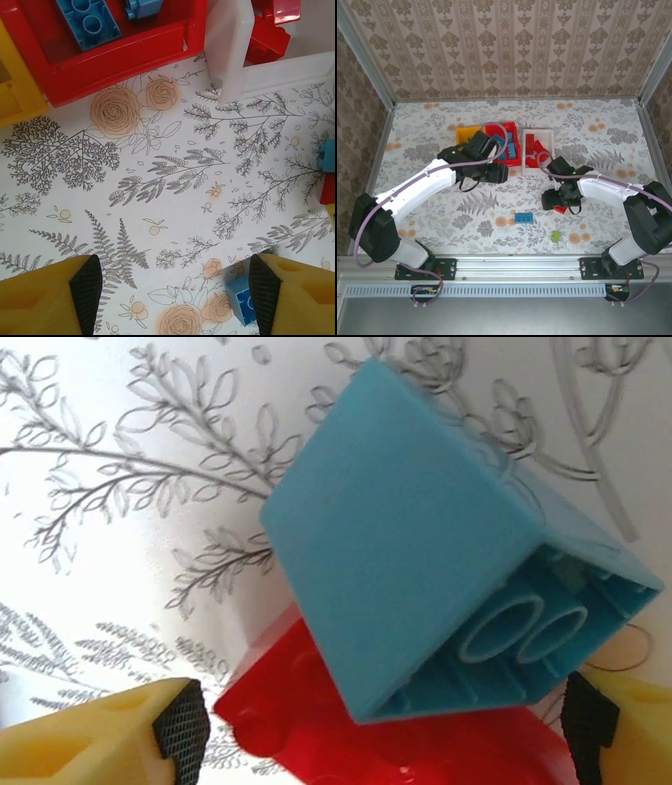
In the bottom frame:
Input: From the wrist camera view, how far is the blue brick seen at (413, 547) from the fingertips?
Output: approx. 44 millimetres
